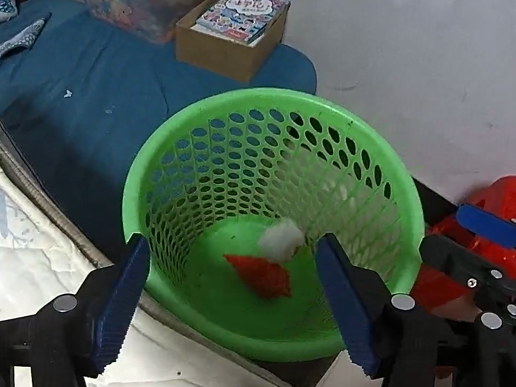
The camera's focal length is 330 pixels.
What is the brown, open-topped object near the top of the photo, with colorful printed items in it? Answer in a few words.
A cardboard box
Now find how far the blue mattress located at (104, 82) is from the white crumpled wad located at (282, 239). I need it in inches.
22.1
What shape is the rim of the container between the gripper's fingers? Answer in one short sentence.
The rim is round.
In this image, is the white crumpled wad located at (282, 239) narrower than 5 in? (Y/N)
Y
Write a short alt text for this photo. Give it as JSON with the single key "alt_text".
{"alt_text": "A gripper's two fingers reaching toward a green plastic basket with a white item and a red-orange item inside"}
